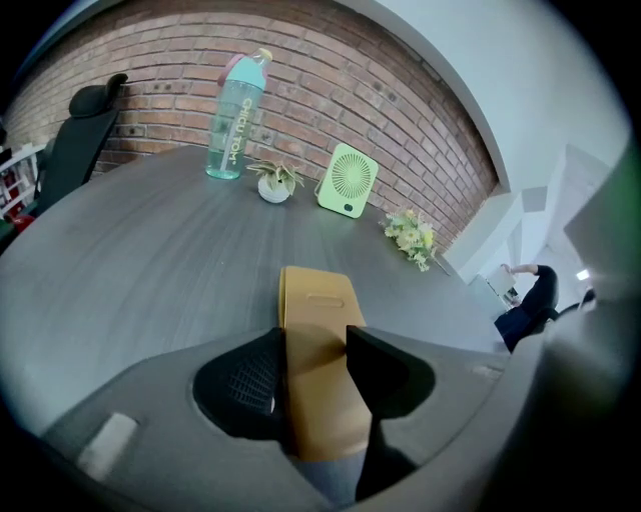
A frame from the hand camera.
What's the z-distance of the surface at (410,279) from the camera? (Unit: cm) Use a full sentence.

The surface at (410,279) lies at roughly 27.6 centimetres from the camera.

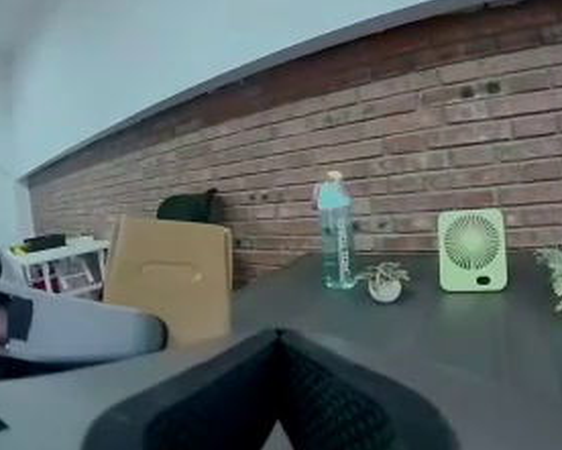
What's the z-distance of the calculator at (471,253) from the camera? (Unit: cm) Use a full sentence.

The calculator at (471,253) lies at roughly 56.7 centimetres from the camera.

